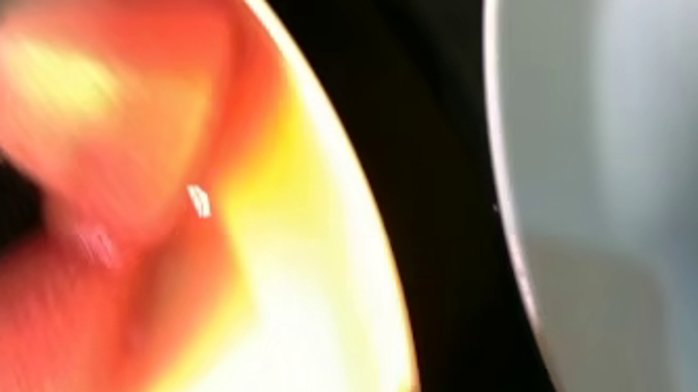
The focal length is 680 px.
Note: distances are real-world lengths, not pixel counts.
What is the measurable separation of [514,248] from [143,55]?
2.31 inches

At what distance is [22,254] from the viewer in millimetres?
107

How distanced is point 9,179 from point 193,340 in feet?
0.117

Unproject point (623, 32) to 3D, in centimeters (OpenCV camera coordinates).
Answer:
(3.2, -1.9, 7.6)

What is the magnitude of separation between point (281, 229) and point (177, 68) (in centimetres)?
2.7

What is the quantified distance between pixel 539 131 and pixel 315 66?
0.032 meters

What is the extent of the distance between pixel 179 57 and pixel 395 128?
3.3cm

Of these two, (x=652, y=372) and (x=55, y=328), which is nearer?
(x=652, y=372)

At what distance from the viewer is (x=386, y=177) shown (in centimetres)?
8.9

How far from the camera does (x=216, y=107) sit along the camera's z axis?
9.7 centimetres

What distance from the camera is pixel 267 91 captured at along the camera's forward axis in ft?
0.308

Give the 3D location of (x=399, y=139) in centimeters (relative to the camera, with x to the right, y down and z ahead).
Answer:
(0.7, -0.7, 8.9)

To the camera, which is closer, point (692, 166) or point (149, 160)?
point (692, 166)

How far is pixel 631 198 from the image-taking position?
0.251 ft

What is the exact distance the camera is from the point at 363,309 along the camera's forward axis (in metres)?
0.090

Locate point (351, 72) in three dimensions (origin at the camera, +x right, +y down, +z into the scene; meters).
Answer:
(0.001, -0.016, 0.091)

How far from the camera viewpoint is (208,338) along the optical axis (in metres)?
0.100

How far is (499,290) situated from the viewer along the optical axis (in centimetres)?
8.7

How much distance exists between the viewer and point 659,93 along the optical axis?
76 millimetres
